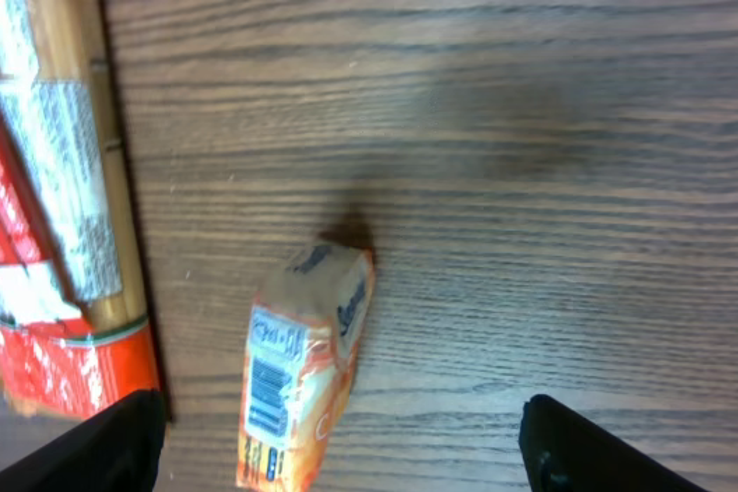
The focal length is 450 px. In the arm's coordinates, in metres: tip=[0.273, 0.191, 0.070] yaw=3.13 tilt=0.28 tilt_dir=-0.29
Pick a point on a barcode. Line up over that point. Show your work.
Barcode: at (270, 379)
Going straight down, the gripper lands at: (403, 274)
Offset right in the image ≈ -0.030 m
Offset up in the image ≈ -0.015 m
Image right, in the arm's axes = (cos(yaw), sin(yaw)) = (cos(3.13), sin(3.13)) = (-1.000, 0.012)
Image up, in the arm's axes = (-sin(yaw), cos(yaw)) = (-0.012, -1.000)
Move = offset right * image right + offset up * image up = -0.030 * (-1.000, 0.012) + (-0.015) * (-0.012, -1.000) = (0.030, 0.015) m
Goal = tip + move = (0.273, 0.191) + (0.030, 0.015) = (0.303, 0.206) m
Length of the move = sqrt(0.030^2 + 0.015^2) = 0.034 m
Lined up before moving (within 0.02 m)? 0.034 >= 0.02, so no
